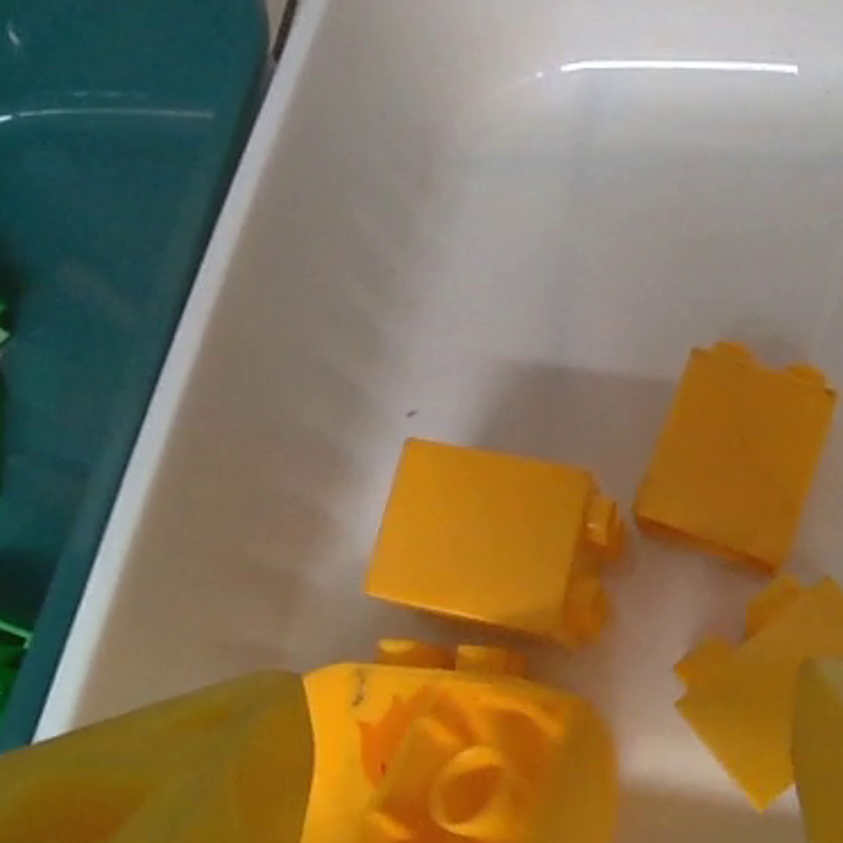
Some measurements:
The yellow plastic brick located at <737, 701> is out of line with the gripper, and to fix that it must be moved in the image to the left.
In order to be centred horizontally, the white container located at <841, 103> would have to be shifted to the left.
the on-screen vertical direction for getting the yellow lego located at <733, 470> to the white container located at <841, 103> is up
The white container located at <841, 103> is the target; the vertical direction the yellow plastic brick located at <737, 701> needs to travel in the image is up.
Side of the gripper the yellow lego located at <733, 470> is on (as seen in the image): right
the white container located at <841, 103> is the destination; in depth from the camera, the yellow plastic brick located at <737, 701> goes farther
